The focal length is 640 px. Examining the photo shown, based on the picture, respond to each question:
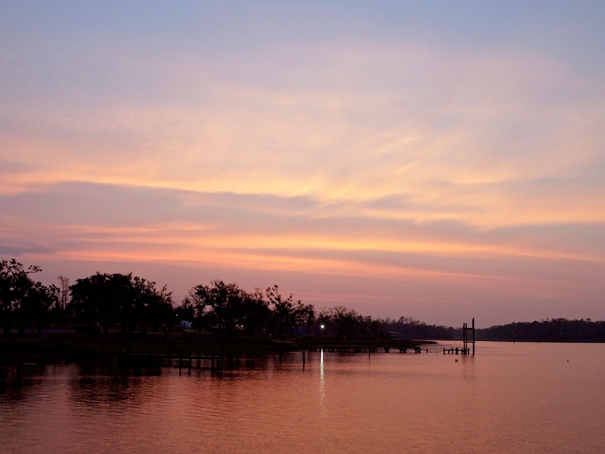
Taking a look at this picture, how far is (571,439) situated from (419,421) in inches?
346

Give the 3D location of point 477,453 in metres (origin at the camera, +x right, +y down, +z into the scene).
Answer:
(8.18, 10.56, 29.90)

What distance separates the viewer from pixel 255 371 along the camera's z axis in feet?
241

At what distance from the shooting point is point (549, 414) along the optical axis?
43.5 m

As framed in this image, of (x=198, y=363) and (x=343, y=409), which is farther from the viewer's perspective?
(x=198, y=363)

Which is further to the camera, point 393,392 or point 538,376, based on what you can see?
point 538,376

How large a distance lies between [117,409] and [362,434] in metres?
15.4

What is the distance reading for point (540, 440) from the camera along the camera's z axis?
3338 cm

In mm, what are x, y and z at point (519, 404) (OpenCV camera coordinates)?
(16427, 13455, 48484)

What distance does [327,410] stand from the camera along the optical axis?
1674 inches

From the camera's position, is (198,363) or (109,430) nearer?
(109,430)

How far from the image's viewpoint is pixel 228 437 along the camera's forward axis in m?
31.9

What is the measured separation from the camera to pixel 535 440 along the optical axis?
3335 cm

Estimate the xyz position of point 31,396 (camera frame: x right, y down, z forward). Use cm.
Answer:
(-1810, 1131, 4343)

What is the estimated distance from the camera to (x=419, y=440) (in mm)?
32632

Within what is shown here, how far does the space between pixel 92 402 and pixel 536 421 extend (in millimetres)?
28111

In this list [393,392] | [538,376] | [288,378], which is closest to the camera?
[393,392]

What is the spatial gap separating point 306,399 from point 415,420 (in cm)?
1160

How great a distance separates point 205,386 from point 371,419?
67.3 feet

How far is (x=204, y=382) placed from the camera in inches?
2306

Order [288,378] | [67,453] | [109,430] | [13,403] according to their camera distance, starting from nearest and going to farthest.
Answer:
[67,453] → [109,430] → [13,403] → [288,378]

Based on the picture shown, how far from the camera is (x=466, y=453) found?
29.8 meters

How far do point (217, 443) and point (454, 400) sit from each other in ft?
83.3
